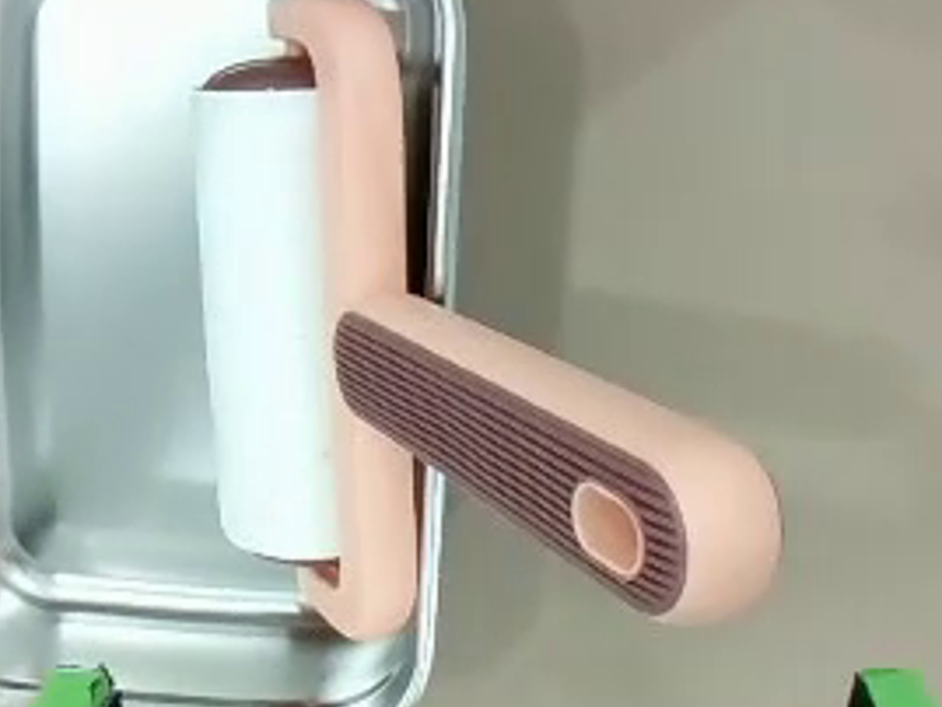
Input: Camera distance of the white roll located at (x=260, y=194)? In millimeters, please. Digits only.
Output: 243
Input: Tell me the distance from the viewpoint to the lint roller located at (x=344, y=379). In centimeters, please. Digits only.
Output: 24.3
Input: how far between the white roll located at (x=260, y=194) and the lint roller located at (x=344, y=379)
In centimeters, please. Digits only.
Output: 4.0
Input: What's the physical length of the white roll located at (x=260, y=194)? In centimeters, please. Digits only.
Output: 9.7
